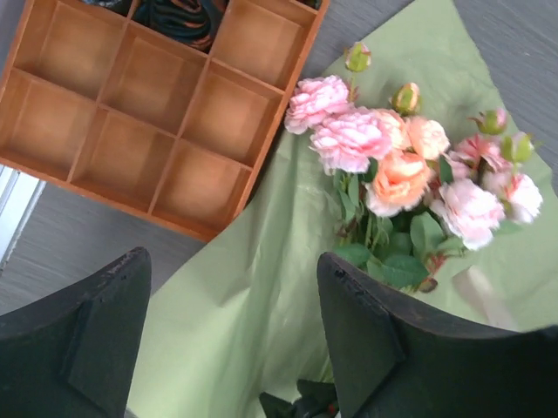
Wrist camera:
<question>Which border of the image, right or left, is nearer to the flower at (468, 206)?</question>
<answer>right</answer>
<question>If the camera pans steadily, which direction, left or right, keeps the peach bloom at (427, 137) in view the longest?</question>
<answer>right</answer>
